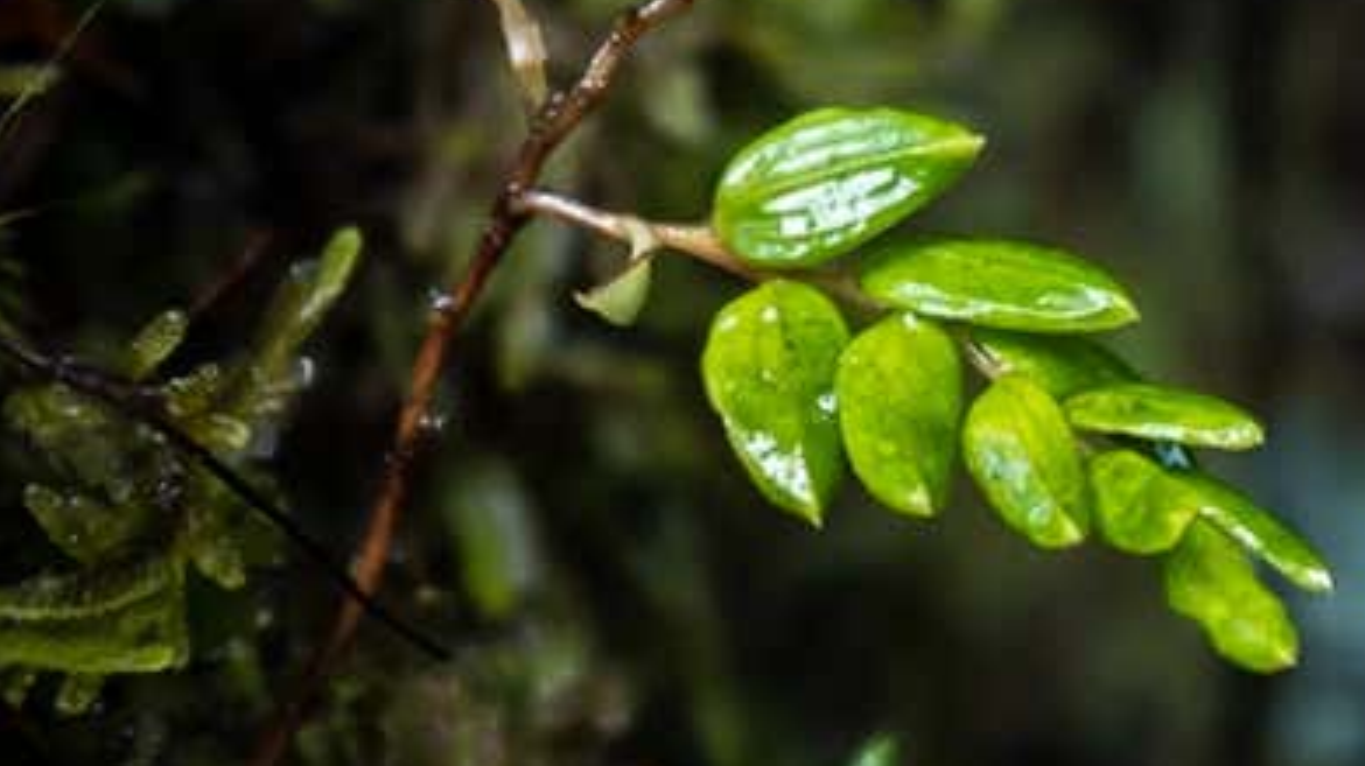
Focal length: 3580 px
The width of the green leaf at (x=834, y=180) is ten millimetres.
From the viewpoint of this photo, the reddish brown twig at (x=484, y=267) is two hundred fifty-five millimetres away.
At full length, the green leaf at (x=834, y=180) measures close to twenty millimetres.
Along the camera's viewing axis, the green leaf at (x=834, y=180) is two hundred fifty-seven millimetres out.
